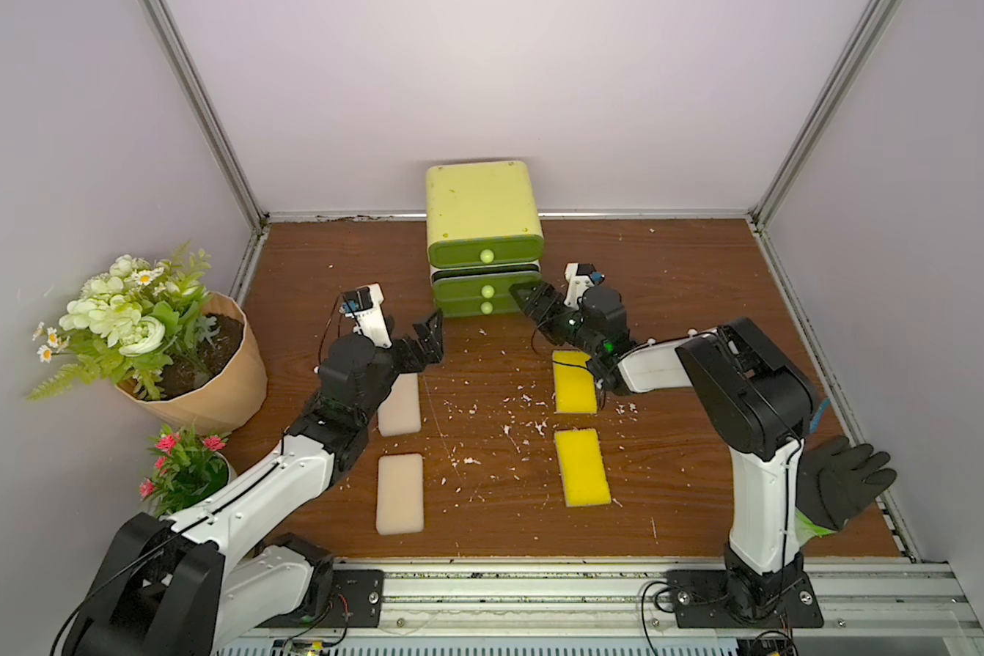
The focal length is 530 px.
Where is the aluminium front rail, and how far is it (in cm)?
(427, 602), 76.3 cm
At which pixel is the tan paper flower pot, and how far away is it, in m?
(233, 397), 0.792 m
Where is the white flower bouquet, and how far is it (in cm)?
(127, 322), 66.9 cm
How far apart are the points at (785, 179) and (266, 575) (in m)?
1.177
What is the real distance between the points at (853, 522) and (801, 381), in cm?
43.6
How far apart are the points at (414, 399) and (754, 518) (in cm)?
53.9
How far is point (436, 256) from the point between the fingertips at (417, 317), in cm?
12.2
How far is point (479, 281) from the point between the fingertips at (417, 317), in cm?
15.6
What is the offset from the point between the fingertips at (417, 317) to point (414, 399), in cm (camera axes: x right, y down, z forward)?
-1.6, 15.4, 9.0
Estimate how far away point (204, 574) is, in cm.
41.5
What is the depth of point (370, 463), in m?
0.872
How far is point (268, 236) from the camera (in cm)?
122.6
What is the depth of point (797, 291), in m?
1.155
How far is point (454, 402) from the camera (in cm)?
94.3
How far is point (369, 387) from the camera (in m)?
0.662
